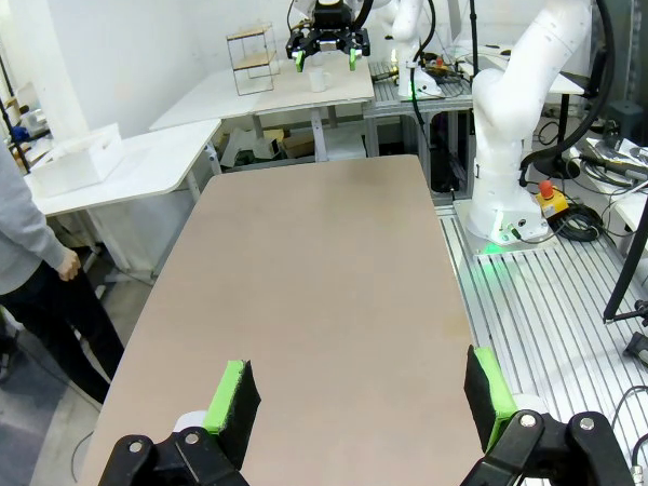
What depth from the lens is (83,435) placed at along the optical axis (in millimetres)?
1414

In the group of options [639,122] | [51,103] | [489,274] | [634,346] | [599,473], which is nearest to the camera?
[599,473]

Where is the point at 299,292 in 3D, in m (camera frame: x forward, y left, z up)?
(0.702, 0.044, -0.089)

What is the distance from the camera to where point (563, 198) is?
0.917m

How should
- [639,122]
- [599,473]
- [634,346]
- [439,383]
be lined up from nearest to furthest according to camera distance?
[599,473] → [439,383] → [634,346] → [639,122]

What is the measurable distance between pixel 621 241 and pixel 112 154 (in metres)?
1.746

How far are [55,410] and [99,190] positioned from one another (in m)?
1.217

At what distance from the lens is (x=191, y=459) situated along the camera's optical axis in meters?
0.082

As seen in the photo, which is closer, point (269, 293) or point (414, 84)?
point (269, 293)

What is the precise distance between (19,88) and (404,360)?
287.9cm

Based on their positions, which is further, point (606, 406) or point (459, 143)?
point (459, 143)

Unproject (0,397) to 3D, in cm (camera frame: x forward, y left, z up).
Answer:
(158.8, 189.2, -90.1)

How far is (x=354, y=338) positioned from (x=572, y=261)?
62.5 centimetres

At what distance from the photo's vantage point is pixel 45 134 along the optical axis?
206.4 cm

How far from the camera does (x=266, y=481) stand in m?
0.436

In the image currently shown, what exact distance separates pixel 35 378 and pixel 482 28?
4.249m

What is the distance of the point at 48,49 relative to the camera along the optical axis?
140.0 centimetres

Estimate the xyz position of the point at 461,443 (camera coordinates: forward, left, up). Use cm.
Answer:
(43.8, -17.8, -25.8)

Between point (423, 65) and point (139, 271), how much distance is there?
216.1 centimetres

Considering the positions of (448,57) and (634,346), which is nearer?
(634,346)

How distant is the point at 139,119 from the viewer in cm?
220.1

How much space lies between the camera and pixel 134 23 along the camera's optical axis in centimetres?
203.5

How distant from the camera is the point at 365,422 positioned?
0.487 metres
